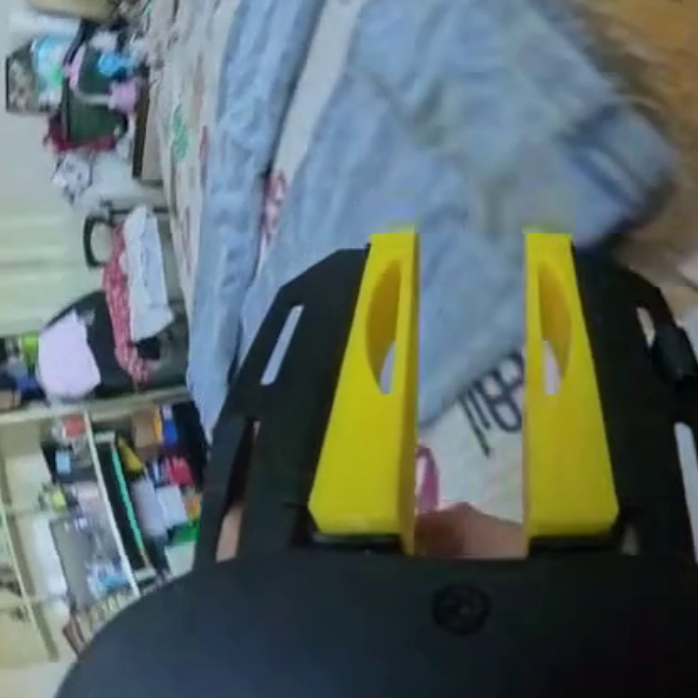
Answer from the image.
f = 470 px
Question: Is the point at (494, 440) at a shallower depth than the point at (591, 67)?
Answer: No

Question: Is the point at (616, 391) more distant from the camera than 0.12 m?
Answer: No

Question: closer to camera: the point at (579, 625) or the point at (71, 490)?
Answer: The point at (579, 625)

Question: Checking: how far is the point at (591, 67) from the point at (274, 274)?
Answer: About 0.417 m

